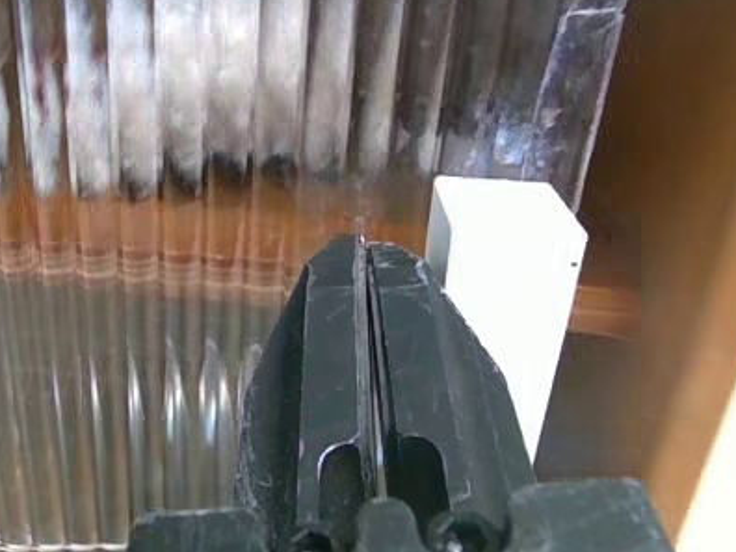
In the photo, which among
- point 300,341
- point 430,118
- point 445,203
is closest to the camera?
point 300,341

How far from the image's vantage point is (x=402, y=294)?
8.9 centimetres

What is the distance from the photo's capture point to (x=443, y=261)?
115 mm

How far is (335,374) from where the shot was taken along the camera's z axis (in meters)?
0.078

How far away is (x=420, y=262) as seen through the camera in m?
0.097

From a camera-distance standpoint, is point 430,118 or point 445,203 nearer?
point 445,203

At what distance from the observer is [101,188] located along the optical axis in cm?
15.4

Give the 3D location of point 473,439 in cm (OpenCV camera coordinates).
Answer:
(1.0, 1.5, 7.1)

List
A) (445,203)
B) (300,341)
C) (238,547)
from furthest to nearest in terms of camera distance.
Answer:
(445,203) > (300,341) > (238,547)

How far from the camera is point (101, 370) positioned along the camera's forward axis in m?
0.173

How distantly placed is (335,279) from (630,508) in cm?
4.2

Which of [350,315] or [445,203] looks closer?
[350,315]

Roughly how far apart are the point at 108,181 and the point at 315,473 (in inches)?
4.21

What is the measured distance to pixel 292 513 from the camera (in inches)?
2.59

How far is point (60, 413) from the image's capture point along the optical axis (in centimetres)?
17.7

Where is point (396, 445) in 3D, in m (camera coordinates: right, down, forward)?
(0.003, 0.016, 0.072)

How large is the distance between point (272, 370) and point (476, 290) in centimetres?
4.5

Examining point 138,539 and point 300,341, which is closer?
point 138,539

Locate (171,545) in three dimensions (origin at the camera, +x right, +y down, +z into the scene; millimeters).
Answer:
(-16, 22, 61)

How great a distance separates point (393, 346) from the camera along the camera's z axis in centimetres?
8.0

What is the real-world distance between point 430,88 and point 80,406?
0.371ft

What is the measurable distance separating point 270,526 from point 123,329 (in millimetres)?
115
